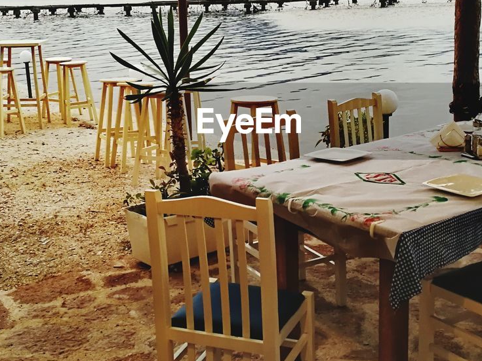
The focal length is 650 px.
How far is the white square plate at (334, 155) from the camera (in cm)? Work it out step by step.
Endpoints: (307, 155), (369, 155)
Physical span: about 24.1 cm
Span in pixels = 369 - 307 = 62 px
Distance = focal length * physical span / span in pixels = 650 * 24.1 / 62 = 252.7 cm
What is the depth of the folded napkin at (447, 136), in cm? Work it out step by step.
Endpoints: (430, 139), (464, 139)
Physical span: about 13.1 cm
Span in pixels = 464 - 430 = 34 px
Distance = focal length * physical span / span in pixels = 650 * 13.1 / 34 = 250.4 cm
